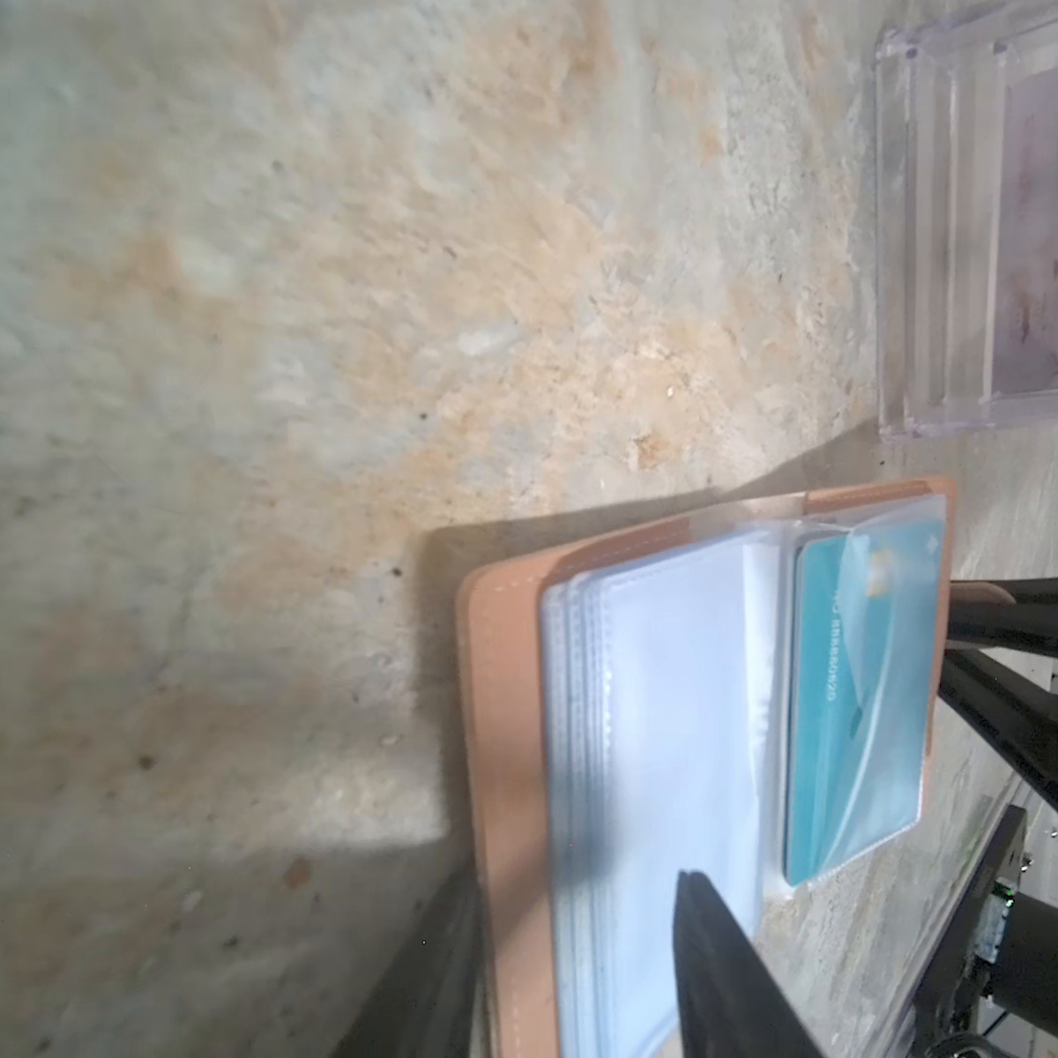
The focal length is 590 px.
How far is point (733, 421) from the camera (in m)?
0.131
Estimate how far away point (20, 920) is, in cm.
5.7
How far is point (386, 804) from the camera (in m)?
0.082
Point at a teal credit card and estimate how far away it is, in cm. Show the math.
Position in the image: (866, 578)
Opposite edges: (857, 853), (870, 528)
Apparent size = √((870 − 857)² + (853 − 528)²) = 325 px
Physical size ≈ 7.7 cm
Distance from the camera = focal length × physical size / apparent size = 590 × 7.7 / 325 = 14.0 cm
